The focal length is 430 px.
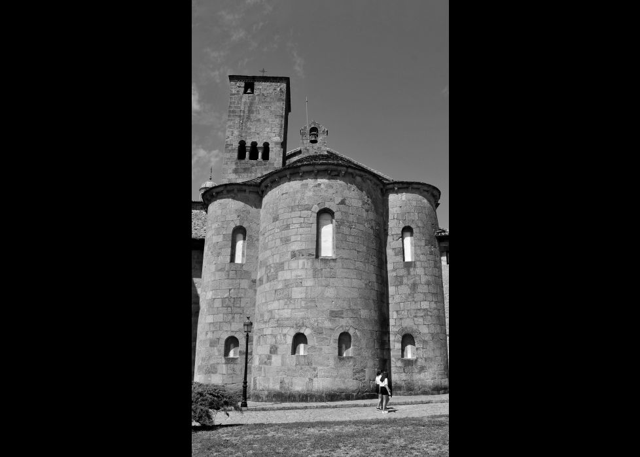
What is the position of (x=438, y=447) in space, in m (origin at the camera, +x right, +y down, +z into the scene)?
(2.19, 4.06, 8.02)

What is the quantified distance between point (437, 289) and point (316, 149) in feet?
40.3

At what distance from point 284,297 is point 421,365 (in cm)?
653

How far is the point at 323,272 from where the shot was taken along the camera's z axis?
1706 centimetres

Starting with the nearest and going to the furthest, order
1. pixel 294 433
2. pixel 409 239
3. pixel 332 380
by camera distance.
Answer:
pixel 294 433 → pixel 332 380 → pixel 409 239

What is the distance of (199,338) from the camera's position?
19203 millimetres

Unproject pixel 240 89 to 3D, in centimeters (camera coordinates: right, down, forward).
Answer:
(-505, -885, 2752)

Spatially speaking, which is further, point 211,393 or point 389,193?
point 389,193

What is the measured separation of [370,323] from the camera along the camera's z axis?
17156 mm

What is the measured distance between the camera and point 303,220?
58.8ft

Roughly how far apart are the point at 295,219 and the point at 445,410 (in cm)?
906

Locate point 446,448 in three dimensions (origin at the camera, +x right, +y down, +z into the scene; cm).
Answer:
(235, 408, 803)

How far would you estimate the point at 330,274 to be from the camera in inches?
671

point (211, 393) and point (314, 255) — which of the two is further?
point (314, 255)

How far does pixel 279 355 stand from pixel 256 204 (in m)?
7.49

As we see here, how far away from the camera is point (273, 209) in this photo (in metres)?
19.0

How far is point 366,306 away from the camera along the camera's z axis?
17219mm

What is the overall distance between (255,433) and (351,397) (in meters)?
6.80

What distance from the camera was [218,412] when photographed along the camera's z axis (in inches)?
545

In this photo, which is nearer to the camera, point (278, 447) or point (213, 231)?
point (278, 447)

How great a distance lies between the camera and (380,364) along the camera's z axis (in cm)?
1703

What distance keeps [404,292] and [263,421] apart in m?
9.44

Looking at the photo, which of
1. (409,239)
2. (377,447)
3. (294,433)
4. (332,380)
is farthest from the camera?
(409,239)
